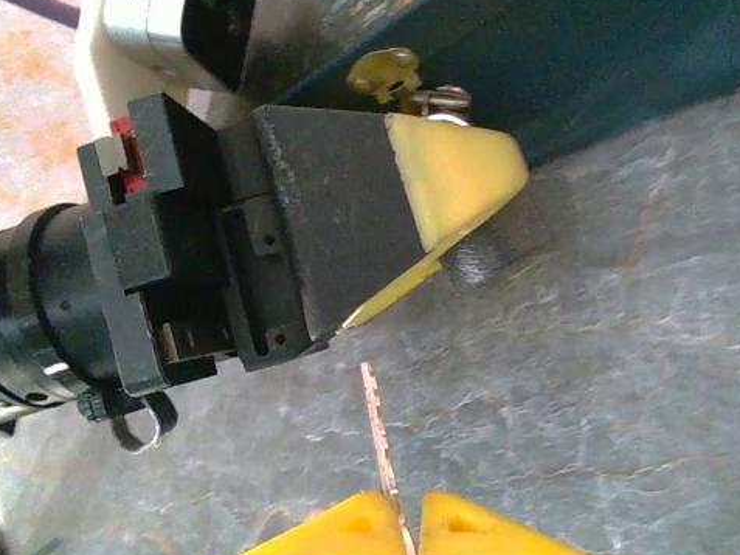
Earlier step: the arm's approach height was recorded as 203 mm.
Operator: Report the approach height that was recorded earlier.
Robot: The recorded approach height was 203 mm.
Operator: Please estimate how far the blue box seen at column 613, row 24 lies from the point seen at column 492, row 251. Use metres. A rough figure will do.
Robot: around 0.06 m
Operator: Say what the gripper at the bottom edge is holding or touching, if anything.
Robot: A thin, notched, key-like metal strip
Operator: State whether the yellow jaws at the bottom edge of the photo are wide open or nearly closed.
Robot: They are nearly closed.
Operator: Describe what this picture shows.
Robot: A black robot gripper with yellow fingertips reaches in from the left beside a dark teal object with brass and silver metal fittings, while a second pair of yellow fingertips at the bottom edge is above a grey, stone-patterned surface with a thin notched metal strip between them.
